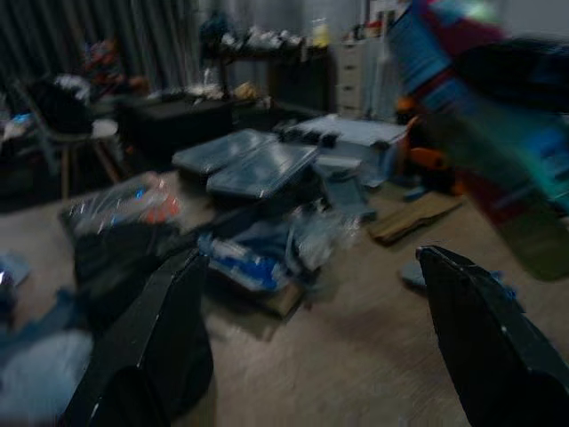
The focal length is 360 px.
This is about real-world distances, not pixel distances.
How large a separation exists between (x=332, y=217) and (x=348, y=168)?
12.5 cm

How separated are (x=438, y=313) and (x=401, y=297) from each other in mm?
208

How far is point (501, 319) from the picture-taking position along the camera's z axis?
7.2 centimetres

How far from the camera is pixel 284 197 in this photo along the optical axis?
38.2cm

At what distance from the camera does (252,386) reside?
23.0 cm

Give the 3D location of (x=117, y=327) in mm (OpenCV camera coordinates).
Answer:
(-34, 23, 72)

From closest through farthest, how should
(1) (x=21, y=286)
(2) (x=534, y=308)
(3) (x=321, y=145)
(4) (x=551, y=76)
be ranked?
1. (4) (x=551, y=76)
2. (2) (x=534, y=308)
3. (1) (x=21, y=286)
4. (3) (x=321, y=145)

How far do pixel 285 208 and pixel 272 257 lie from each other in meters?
0.07

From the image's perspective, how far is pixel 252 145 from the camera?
1.733 ft

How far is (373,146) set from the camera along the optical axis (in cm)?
47.5

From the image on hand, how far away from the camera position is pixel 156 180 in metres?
0.47

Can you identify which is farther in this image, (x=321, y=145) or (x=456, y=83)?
(x=321, y=145)

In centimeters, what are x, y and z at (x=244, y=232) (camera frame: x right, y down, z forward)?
(-4.5, 2.0, 35.7)

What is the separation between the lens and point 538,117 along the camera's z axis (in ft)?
0.60

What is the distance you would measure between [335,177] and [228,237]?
0.18 meters

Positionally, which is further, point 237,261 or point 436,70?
point 237,261

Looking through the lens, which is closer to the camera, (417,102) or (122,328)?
(122,328)

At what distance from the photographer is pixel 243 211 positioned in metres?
0.35

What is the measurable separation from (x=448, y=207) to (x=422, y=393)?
0.815 ft

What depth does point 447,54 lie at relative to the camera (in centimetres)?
20.4

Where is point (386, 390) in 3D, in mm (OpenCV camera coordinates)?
(60, 110, 223)

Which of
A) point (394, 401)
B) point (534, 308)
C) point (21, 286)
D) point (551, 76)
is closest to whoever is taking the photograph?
point (551, 76)

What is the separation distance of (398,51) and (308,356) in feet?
0.68
